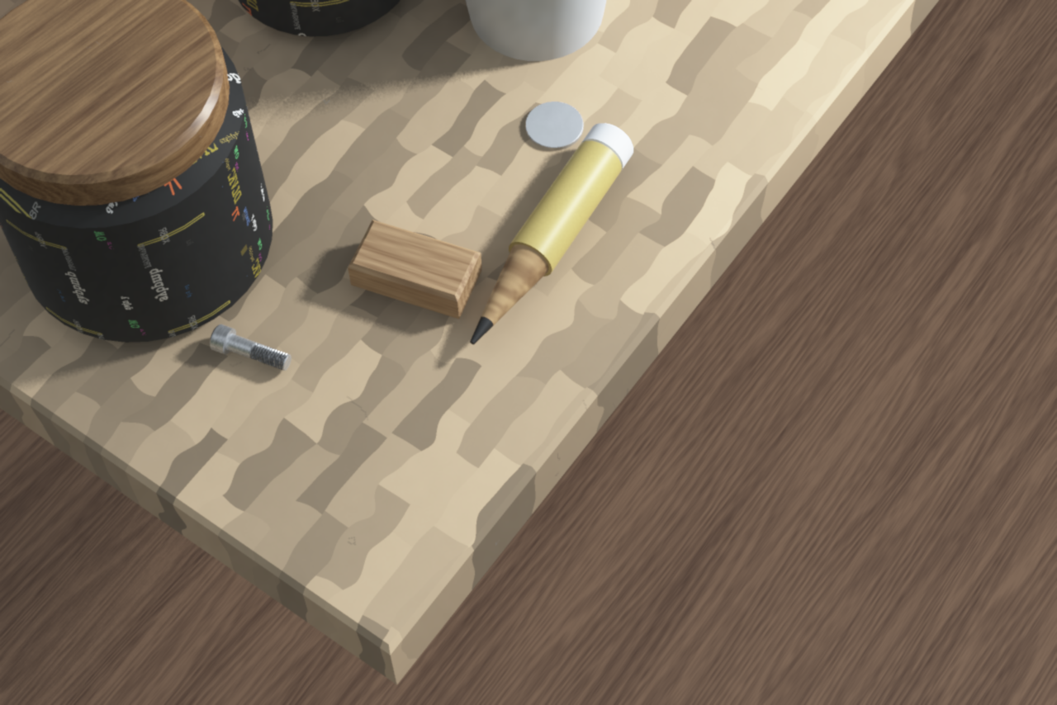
Can you tell how far the bolt at (247, 347) is from the camera?

Approx. 629 mm

Can you tell how far the block at (415, 268) is from the camera?

Approx. 636 mm

Can you tell how far the marker at (557, 219) is from the camera?

Approx. 642 mm

Can you tell how far the surface at (821, 276) is from the camera?

Approx. 1477 mm

